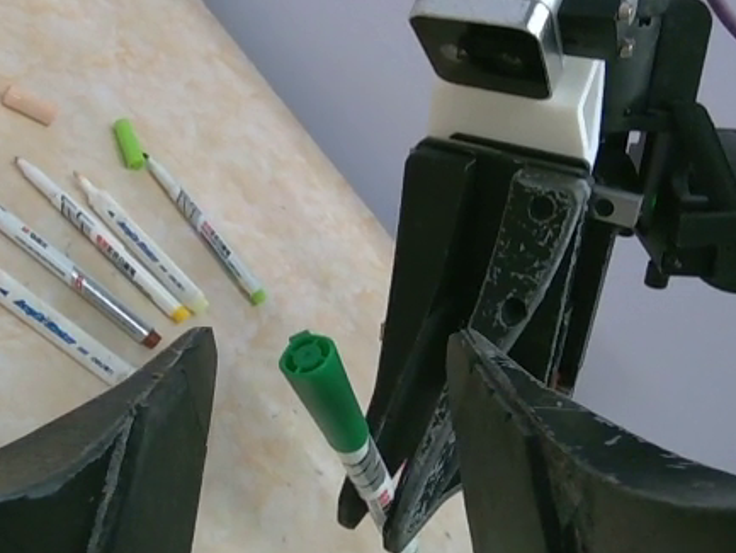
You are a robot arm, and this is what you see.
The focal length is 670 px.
- which one is more distant the spot at (434,211) or the spot at (11,351)
- The spot at (11,351).
- How far do you reckon the spot at (434,211) is from the spot at (349,148) in cm?
- 58.5 centimetres.
- does the camera sit more than 7 centimetres from the spot at (339,427)
Answer yes or no.
- Yes.
- From the camera's point of view, which is nearer: the spot at (639,375) or the spot at (148,438)?
- The spot at (148,438).
- How much distance separates the camera from the spot at (349,148) in cm?
- 78.9 centimetres.
- Say how far the spot at (451,58) is from the spot at (148,438). [cm]
- 16.2 centimetres.
